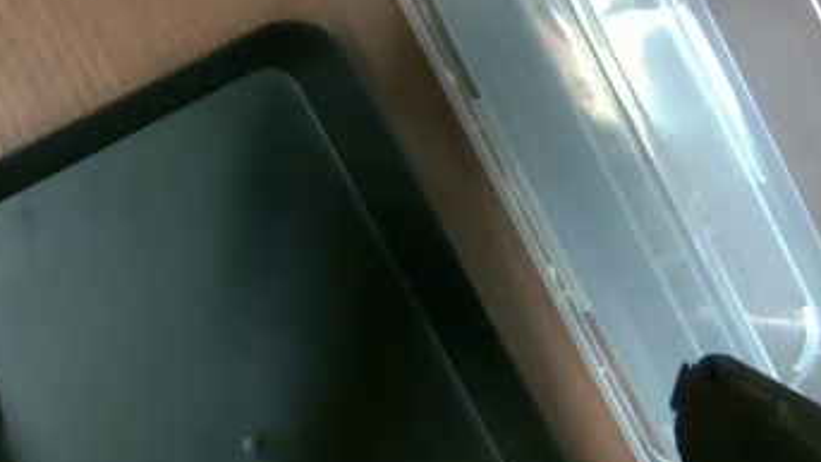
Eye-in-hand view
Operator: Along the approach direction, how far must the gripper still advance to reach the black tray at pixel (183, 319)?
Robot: It's 15.8cm.
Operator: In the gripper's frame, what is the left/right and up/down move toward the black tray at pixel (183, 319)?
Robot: The sideways and vertical offset from the gripper's axis to the black tray at pixel (183, 319) is 5.6cm left and 12.0cm down.
